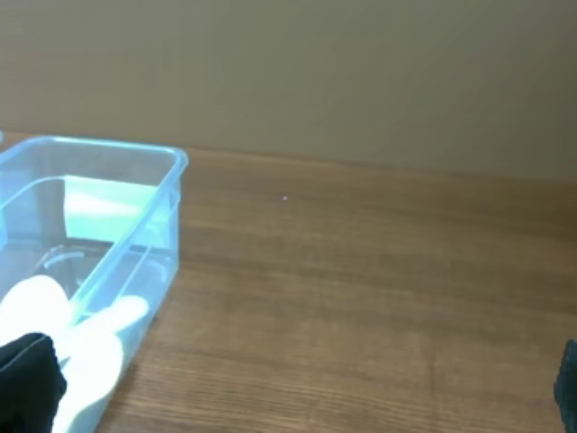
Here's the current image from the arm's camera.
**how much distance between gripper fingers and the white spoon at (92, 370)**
~0.258 meters

